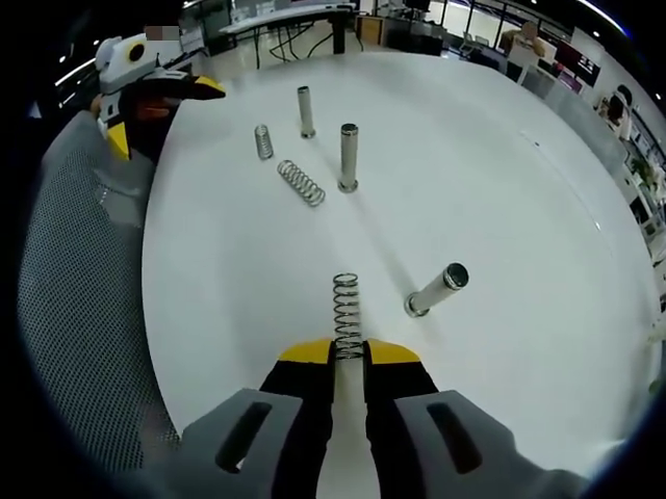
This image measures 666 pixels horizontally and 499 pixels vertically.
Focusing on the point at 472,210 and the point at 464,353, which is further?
the point at 472,210

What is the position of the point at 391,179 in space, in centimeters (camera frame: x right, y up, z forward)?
(4.4, 5.9, 18.3)

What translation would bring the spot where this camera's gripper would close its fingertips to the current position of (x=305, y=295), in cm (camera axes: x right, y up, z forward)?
(-2.6, 3.1, 1.0)

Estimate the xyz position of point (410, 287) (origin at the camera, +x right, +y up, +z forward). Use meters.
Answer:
(0.045, -0.027, 0.137)

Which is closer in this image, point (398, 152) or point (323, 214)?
point (323, 214)

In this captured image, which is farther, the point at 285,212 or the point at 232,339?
the point at 285,212

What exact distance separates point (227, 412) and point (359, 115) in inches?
11.54

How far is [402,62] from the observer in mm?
398

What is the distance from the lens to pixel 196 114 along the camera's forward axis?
0.285m

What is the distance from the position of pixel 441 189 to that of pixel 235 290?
0.185 metres

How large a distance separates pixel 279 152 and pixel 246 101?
19.2cm

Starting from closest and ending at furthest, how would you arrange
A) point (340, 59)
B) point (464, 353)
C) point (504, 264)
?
point (464, 353) < point (504, 264) < point (340, 59)

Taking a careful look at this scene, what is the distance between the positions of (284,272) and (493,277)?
154 millimetres

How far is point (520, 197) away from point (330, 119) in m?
0.241

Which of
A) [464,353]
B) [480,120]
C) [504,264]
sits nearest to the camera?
[464,353]

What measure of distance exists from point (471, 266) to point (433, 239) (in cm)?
3.6

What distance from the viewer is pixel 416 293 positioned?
12.7cm

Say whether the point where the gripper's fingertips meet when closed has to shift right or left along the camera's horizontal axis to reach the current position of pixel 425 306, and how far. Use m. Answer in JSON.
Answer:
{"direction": "right", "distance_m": 0.043}

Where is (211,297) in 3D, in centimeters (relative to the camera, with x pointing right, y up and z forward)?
(-9.1, -3.6, 13.4)

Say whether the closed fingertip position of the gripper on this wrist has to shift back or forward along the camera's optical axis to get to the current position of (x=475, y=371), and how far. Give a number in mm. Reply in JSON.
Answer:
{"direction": "back", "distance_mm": 19}

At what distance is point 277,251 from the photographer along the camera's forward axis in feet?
0.495

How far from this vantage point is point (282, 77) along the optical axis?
335 mm

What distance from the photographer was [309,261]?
14.7cm

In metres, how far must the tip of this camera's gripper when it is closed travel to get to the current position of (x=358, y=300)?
0.030

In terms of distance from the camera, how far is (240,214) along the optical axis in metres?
0.167

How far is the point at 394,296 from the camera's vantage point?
0.134 metres

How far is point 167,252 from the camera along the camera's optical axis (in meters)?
0.152
